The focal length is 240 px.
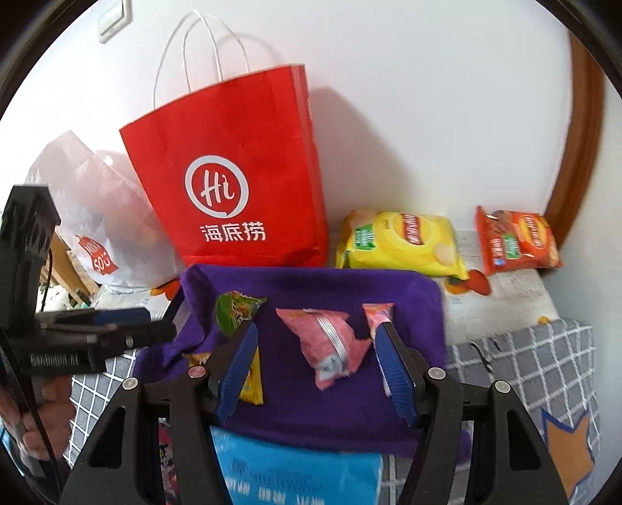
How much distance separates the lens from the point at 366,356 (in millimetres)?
242

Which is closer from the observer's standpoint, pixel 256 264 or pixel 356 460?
pixel 356 460

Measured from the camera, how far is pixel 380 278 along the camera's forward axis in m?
0.290

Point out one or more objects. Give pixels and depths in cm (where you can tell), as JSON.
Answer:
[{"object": "red paper bag", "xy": [241, 186], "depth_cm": 24.6}, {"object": "pink packet", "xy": [329, 340], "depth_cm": 21.9}, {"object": "yellow chip bag", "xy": [404, 244], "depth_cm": 31.1}, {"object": "blue packet", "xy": [295, 471]}, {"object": "orange chip bag", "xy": [517, 242], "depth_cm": 28.9}]

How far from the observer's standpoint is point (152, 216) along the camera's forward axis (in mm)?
320

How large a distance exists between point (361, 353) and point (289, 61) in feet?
1.194

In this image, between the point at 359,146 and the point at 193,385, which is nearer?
the point at 193,385

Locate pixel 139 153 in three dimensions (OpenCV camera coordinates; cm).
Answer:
(-21.4, -13.6, 21.0)

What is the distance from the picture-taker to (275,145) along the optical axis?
0.207 m

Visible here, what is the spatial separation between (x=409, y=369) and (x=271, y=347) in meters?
0.216

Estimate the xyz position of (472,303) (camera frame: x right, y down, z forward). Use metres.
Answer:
(0.214, 0.053, 0.276)

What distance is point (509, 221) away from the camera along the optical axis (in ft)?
1.006

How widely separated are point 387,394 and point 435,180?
1.028 feet

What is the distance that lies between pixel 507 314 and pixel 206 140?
0.432 meters

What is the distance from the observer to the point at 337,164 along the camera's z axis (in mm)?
334

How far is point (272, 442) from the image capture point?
0.500ft

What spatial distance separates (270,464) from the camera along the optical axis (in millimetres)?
131

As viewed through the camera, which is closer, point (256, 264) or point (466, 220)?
point (256, 264)
